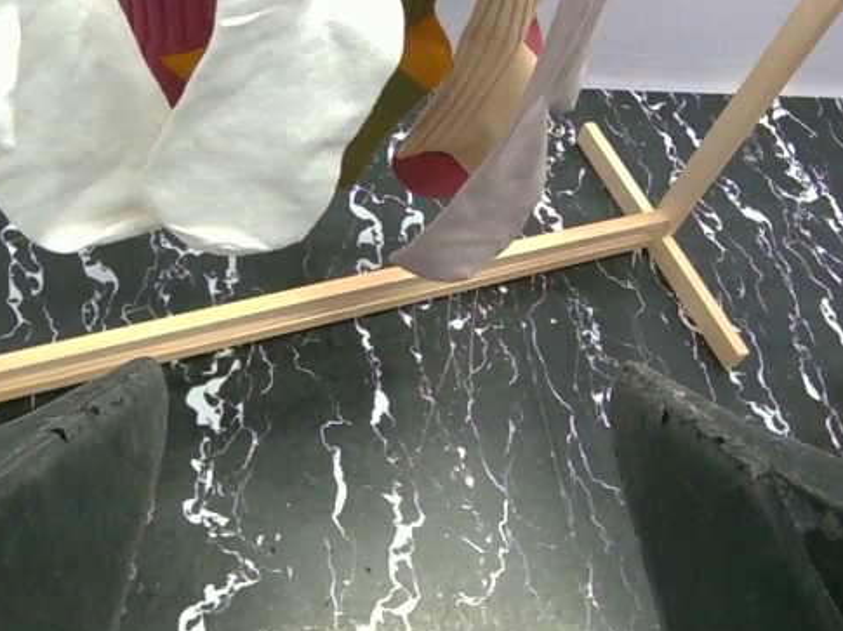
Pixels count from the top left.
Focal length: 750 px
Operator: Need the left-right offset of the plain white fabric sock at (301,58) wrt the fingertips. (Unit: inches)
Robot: Roughly 1.4 inches to the left.
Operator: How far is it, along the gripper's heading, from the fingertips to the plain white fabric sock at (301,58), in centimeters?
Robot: It's 16.9 centimeters.
